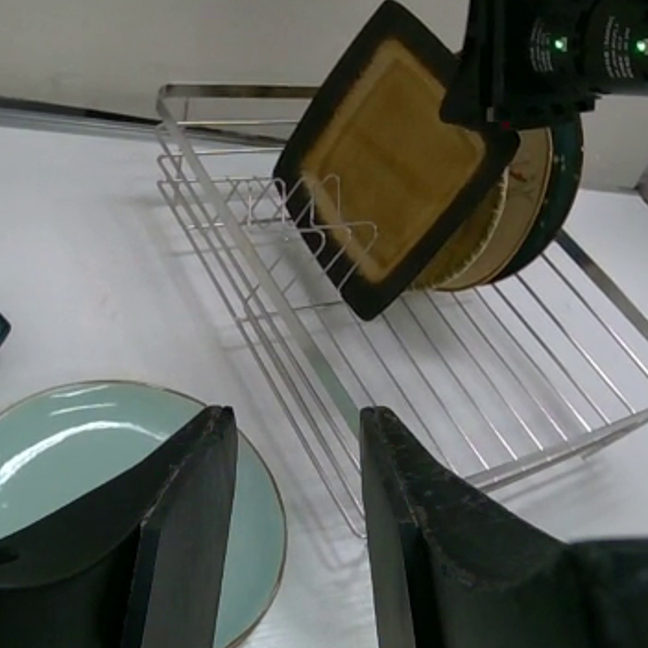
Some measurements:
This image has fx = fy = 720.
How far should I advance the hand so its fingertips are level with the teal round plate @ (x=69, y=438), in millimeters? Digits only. 162
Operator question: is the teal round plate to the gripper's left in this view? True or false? True
